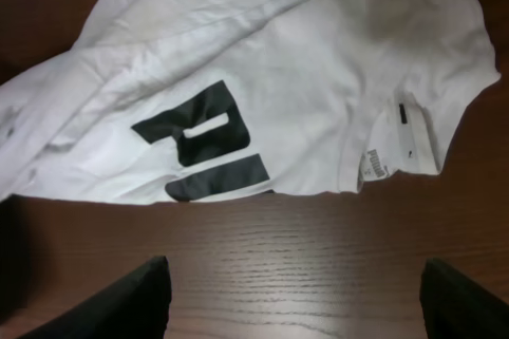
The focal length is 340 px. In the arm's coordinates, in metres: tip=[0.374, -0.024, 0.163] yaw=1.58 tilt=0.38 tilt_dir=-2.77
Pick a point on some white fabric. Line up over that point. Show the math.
White fabric: pixel (326, 44)
Spot straight below the gripper: (325, 192)
Error right in the image ≈ 0.000 m
Error up in the image ≈ 0.101 m
Image right, in the arm's axes = (cos(yaw), sin(yaw)) = (cos(1.58), sin(1.58)) = (-0.009, 1.000)
Image up, in the arm's axes = (-sin(yaw), cos(yaw)) = (-1.000, -0.009)
Move = error right · image right + error up · image up = 0.000 · (-0.009, 1.000) + 0.101 · (-1.000, -0.009) = (-0.101, -0.001) m
Target = tip + move = (0.374, -0.024) + (-0.101, -0.001) = (0.273, -0.025) m
Distance to move = √((-0.101)² + (-0.001)²) = 0.101 m
Lined up before moving (within 0.02 m)? 0.101 ≥ 0.02, so no
